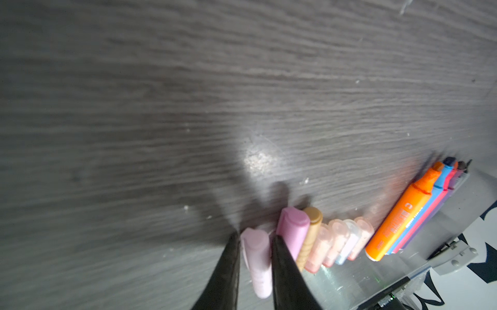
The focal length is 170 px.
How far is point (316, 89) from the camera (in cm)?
6.8
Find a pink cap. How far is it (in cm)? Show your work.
Location: (294, 222)
Edges: (277, 227), (305, 237)
Apparent size = sqrt((305 - 277)^2 + (237 - 227)^2) = 30 px
True size: about 1.5 cm
Depth = focal length * true size / apparent size = 170 * 1.5 / 30 = 8.5 cm
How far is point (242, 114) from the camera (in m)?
0.061
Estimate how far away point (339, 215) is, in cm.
13.2
